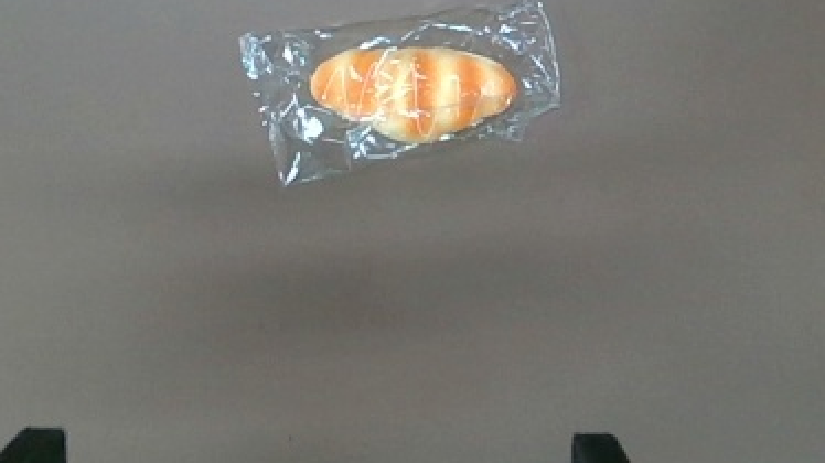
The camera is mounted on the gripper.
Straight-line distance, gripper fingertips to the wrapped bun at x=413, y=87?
about 38.4 centimeters
